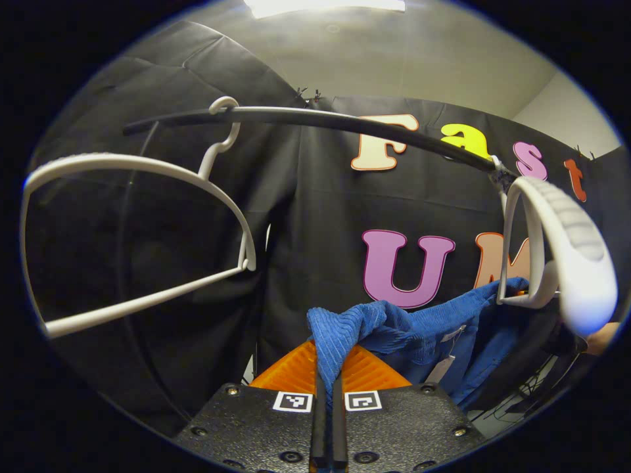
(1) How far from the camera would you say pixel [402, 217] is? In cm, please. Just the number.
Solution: 60.2
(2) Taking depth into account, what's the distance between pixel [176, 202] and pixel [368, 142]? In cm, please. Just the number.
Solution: 64.7
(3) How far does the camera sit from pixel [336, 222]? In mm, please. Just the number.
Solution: 674
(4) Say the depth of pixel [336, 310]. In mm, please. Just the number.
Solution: 633
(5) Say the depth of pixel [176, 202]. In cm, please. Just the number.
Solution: 39.2
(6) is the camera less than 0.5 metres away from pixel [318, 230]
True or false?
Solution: false
